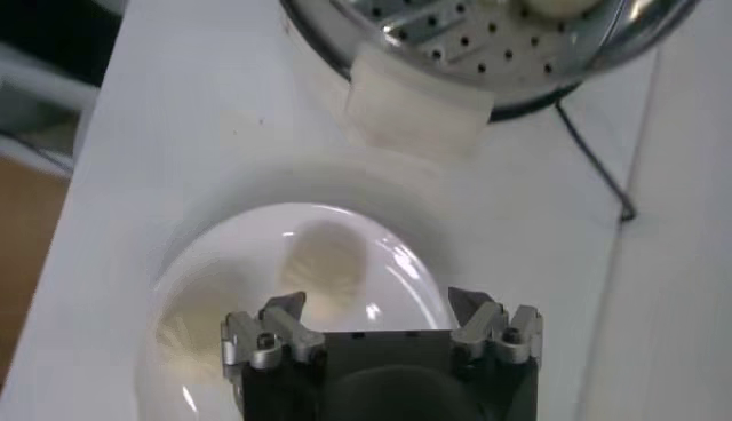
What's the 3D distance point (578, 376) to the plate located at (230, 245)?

41.9 cm

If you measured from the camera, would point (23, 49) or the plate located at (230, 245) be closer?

The plate located at (230, 245)

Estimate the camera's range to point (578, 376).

43.8 cm

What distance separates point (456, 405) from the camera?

12.8 cm

